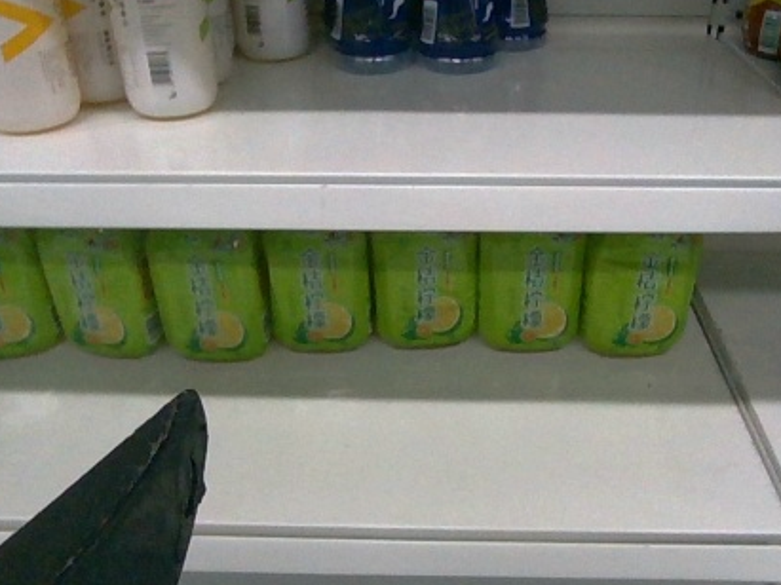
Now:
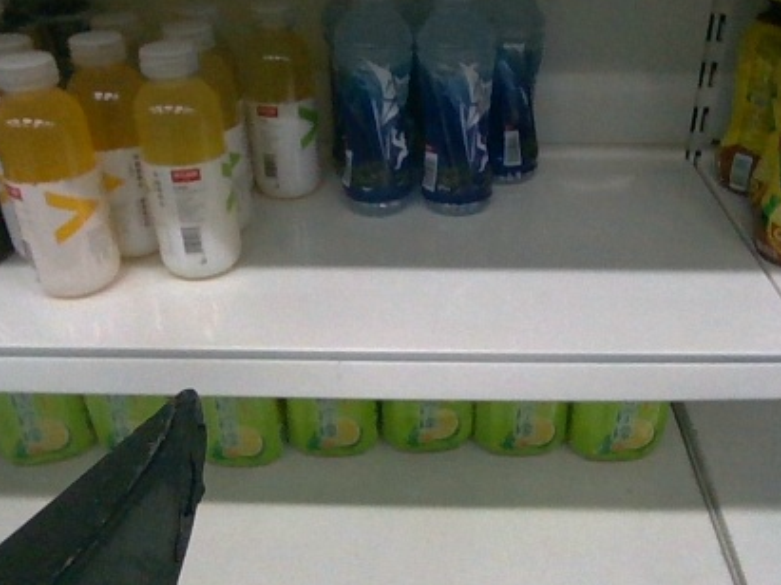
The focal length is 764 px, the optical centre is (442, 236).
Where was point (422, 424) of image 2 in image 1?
[420, 314]
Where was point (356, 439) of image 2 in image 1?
[347, 331]
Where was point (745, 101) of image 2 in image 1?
out of view
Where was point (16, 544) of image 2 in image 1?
on the gripper
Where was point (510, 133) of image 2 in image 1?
out of view
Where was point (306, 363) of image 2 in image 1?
[287, 188]
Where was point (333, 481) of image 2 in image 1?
[323, 376]
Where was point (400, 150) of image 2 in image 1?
out of view
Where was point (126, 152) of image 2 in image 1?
out of view
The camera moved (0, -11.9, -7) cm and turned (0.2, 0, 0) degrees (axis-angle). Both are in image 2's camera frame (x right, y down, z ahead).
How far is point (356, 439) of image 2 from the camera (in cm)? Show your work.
In image 1: (347, 331)
Lens distortion: small
Without the rotation = (347, 331) rotated by (-0.2, 0, 0) degrees = (347, 334)
Shift in y = 334 − 439 = -105 px
Pixels from centre = 334 − 236 = 98 px
Depth = (focal length × move down − pixels from centre × move ahead) / shift = (764 × (-11.9) − 98 × (-7)) / (-105) = (-9091.6 − (-686)) / (-105) = -8405.6 / (-105) = 80.1 cm
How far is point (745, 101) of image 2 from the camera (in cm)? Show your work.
In image 1: out of view, so can't triangulate
Depth by eye ≈ 73.3 cm
